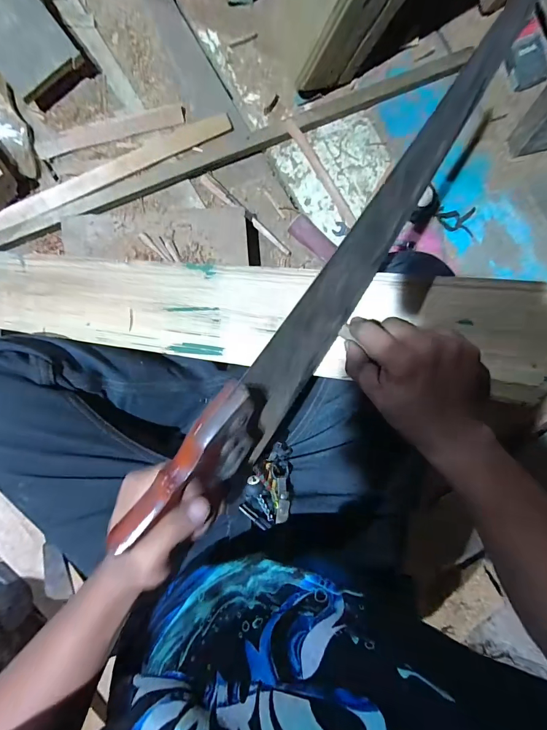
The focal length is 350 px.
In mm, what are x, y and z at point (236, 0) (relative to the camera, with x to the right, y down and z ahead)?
(-60, -571, 599)

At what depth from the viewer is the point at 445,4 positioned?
590 mm

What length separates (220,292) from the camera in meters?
0.390

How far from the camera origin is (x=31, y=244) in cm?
59.0

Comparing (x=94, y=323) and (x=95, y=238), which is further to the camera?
(x=95, y=238)

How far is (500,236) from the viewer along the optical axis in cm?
63.3

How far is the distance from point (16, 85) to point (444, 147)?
2.112ft

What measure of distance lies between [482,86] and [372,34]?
1.061 ft

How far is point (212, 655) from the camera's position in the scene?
254 millimetres

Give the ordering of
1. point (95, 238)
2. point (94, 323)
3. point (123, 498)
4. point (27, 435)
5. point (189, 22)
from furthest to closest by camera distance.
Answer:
point (189, 22), point (95, 238), point (94, 323), point (27, 435), point (123, 498)

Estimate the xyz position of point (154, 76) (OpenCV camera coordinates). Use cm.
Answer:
(-19.6, -46.6, 60.9)

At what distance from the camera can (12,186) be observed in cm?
56.4

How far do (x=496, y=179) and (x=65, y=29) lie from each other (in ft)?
2.411

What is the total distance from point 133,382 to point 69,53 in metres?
0.507

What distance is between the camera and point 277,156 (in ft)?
2.051

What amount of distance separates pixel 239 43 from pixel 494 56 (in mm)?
473

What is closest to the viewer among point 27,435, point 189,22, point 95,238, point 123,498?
point 123,498

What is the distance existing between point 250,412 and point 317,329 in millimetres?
91

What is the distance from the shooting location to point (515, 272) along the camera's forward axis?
63.8cm

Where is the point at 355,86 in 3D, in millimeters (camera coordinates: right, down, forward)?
(133, -455, 618)

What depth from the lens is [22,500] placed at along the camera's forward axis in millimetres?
398

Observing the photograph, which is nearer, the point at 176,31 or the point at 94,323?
the point at 94,323
